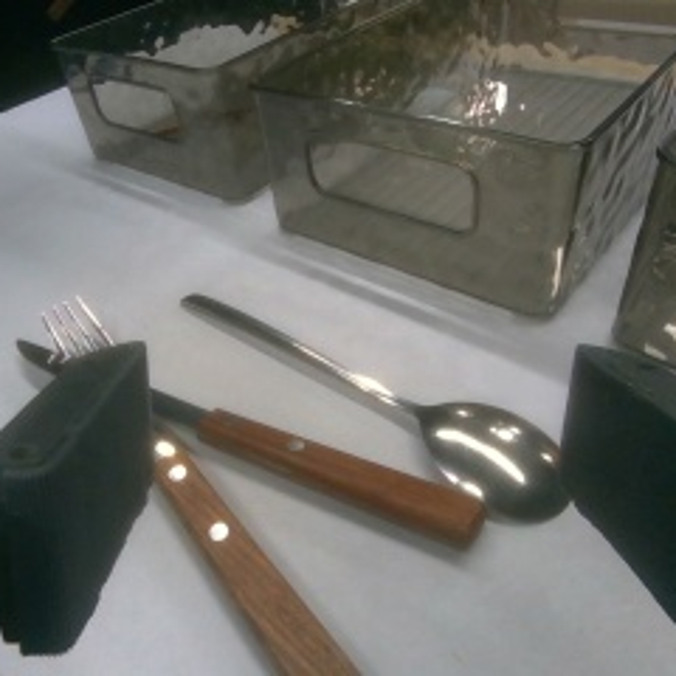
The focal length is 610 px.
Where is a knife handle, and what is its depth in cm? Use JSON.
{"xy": [423, 505], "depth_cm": 17.9}
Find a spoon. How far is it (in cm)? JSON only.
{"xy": [494, 454], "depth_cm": 20.4}
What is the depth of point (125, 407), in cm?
8.3
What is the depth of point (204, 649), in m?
0.170
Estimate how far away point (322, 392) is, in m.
0.236
